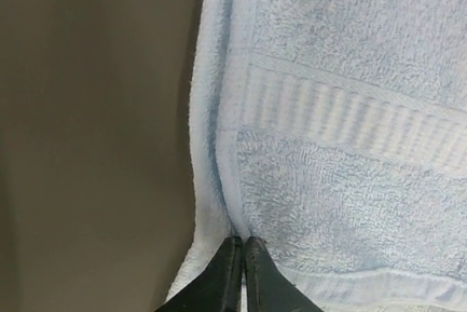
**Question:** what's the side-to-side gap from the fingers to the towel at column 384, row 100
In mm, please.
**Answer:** right: 49 millimetres

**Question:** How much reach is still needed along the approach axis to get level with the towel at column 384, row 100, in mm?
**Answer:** about 38 millimetres

